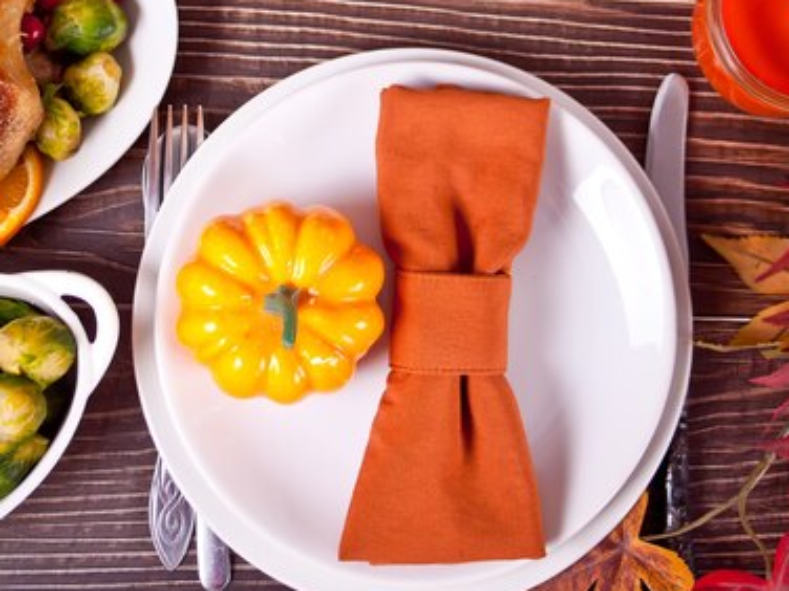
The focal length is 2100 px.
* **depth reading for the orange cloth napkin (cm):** 87
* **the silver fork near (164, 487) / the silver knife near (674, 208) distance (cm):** 25
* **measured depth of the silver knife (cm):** 92
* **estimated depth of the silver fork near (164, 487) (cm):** 91
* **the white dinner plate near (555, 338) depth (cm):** 91
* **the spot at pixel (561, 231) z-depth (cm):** 91
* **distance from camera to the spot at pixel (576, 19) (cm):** 94
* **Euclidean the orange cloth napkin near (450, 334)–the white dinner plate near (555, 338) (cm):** 6
